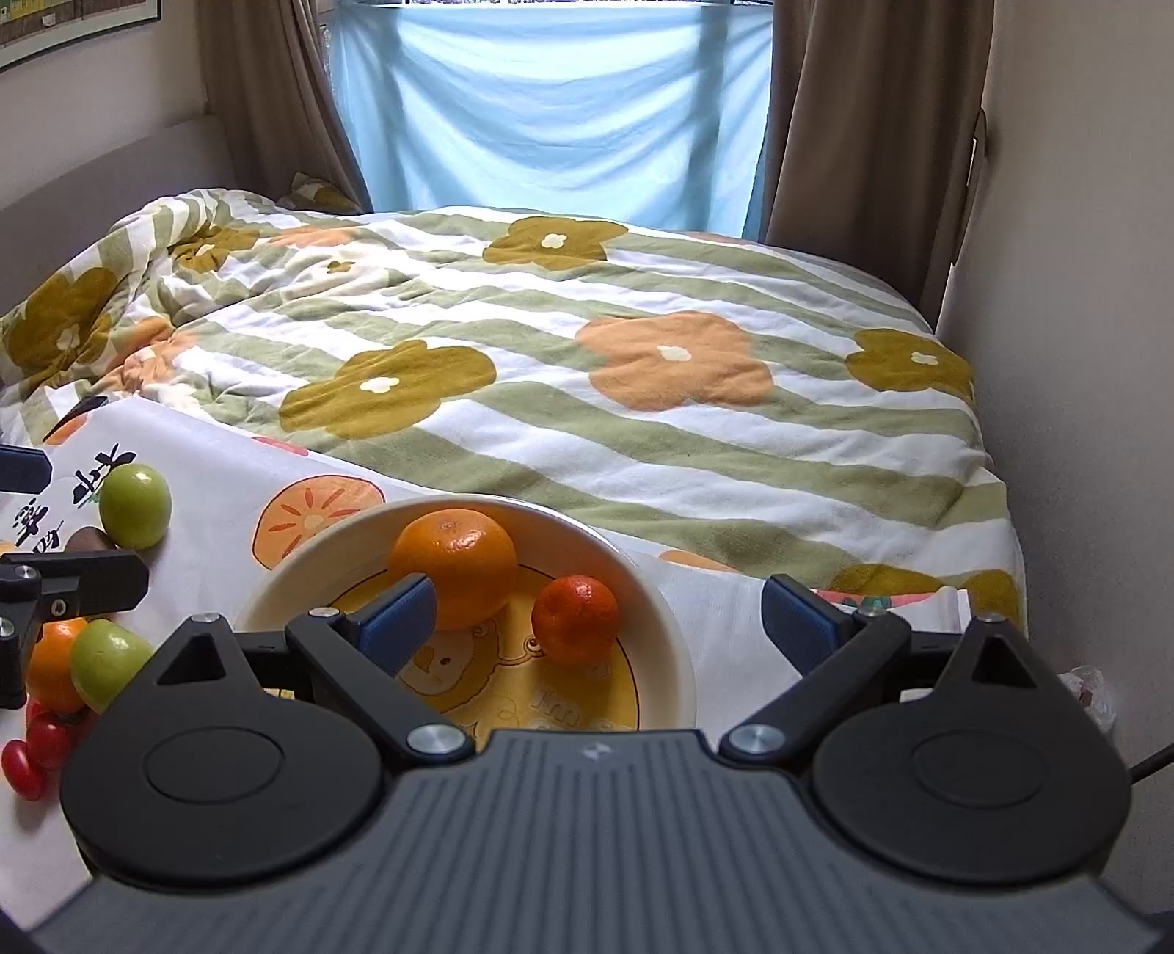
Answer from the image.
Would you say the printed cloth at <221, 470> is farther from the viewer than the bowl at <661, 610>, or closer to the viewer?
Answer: farther
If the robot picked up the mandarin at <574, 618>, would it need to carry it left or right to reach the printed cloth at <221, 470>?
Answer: left
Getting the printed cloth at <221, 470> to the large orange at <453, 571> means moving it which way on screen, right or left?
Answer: right
